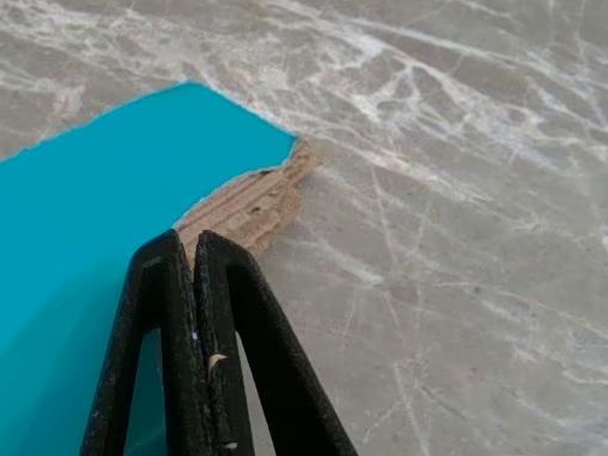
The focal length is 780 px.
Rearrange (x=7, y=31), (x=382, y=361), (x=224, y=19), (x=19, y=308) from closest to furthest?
1. (x=19, y=308)
2. (x=382, y=361)
3. (x=7, y=31)
4. (x=224, y=19)

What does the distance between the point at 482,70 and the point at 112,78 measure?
0.310ft

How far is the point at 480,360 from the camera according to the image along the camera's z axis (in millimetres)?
153

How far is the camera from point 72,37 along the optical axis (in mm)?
174

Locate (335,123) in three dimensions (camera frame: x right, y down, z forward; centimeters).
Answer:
(0.6, -2.3, 18.4)

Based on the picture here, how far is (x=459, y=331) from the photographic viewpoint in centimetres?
15.6

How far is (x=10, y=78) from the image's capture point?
0.527 ft

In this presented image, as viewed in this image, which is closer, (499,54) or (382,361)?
(382,361)

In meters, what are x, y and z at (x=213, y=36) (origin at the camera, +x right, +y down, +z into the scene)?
(-0.022, -0.046, 0.189)

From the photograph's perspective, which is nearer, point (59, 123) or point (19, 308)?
point (19, 308)

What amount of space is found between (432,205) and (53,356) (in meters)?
0.090

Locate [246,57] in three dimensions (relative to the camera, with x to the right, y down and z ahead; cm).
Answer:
(-1.5, -4.0, 18.9)

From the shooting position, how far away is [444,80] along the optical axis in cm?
20.5

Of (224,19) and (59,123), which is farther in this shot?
(224,19)

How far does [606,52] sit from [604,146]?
0.039 m

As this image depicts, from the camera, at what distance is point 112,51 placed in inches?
6.92

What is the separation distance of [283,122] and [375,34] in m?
0.045

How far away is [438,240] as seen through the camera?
170 millimetres

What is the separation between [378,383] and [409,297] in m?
0.021

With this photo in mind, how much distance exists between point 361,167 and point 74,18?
0.245 feet

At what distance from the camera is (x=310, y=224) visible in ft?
0.536

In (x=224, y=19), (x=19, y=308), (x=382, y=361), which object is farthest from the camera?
(x=224, y=19)

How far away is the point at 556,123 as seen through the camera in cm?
20.6
